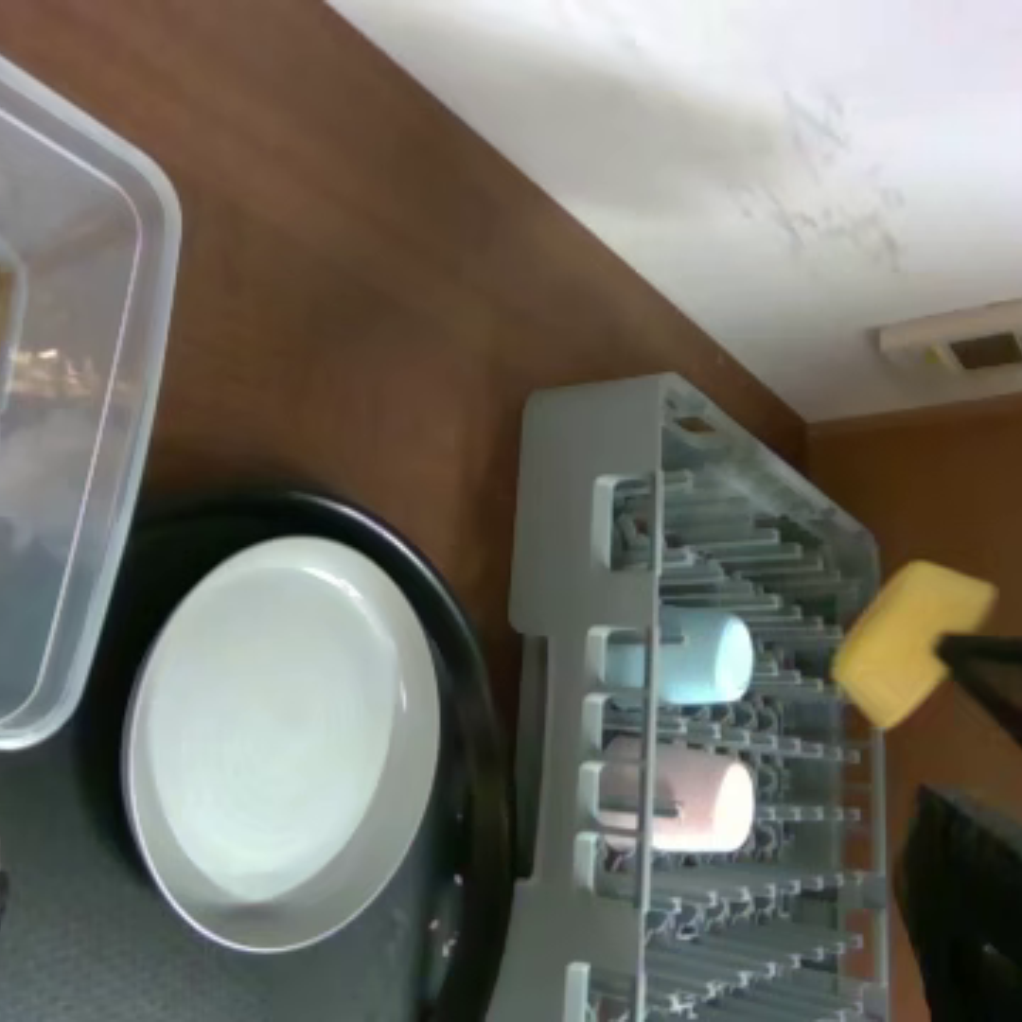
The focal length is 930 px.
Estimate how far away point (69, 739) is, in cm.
36.4
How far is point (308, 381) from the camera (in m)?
0.49
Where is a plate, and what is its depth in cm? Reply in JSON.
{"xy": [288, 711], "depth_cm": 44.8}
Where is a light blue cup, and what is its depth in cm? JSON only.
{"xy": [711, 654], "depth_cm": 59.4}
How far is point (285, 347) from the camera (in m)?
0.48
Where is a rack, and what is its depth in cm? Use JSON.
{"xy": [685, 515], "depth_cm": 73.0}
